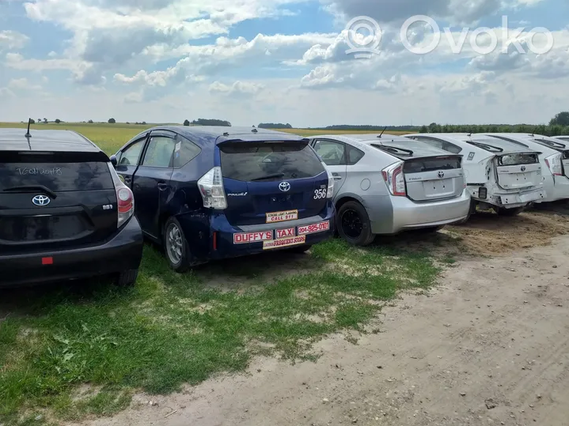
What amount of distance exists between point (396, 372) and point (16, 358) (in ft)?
9.34

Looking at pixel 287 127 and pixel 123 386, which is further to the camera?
pixel 287 127

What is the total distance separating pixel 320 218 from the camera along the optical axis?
6074 millimetres

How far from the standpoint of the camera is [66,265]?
4537mm

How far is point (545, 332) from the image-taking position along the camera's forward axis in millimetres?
4499

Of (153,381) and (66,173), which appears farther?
(66,173)

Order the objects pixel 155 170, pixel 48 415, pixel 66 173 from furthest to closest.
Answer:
pixel 155 170
pixel 66 173
pixel 48 415

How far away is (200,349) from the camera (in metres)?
3.97

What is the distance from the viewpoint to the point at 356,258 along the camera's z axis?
6.75m

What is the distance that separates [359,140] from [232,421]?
18.1ft

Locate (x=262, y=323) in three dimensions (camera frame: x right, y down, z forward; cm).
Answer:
(-20, 99, 452)

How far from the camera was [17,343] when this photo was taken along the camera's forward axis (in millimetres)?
4061

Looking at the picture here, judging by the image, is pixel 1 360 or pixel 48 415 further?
pixel 1 360

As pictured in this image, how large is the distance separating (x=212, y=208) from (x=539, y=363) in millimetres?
3338

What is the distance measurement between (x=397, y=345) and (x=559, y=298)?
231 cm

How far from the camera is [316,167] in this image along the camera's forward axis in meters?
6.14

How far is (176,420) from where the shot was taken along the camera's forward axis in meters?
3.12

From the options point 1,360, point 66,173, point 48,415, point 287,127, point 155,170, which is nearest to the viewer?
point 48,415

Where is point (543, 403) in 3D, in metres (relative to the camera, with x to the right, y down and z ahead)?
(1.72, 1.26, 3.36)

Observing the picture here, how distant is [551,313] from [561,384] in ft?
4.93

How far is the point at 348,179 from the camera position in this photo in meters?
7.50

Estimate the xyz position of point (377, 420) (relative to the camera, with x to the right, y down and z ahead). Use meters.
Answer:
(0.57, 1.28, 3.14)

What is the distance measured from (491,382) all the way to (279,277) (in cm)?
278
